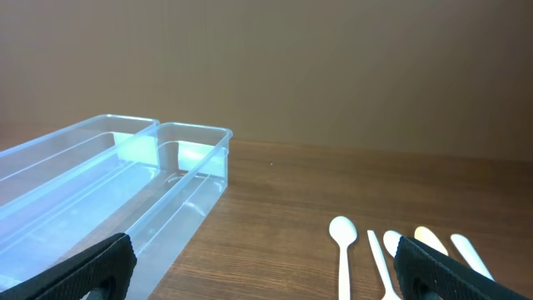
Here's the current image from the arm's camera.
- Along the gripper's pointing direction, would the container at pixel column 165, row 199 lie beyond a 7 cm advance? True or false?
- True.
- How far does the hand need to go straight ahead to be even with the spoon at pixel column 343, row 232? Round it.
- Around 21 cm.
- The container at pixel column 165, row 199: left or right of the hand?
- Left.
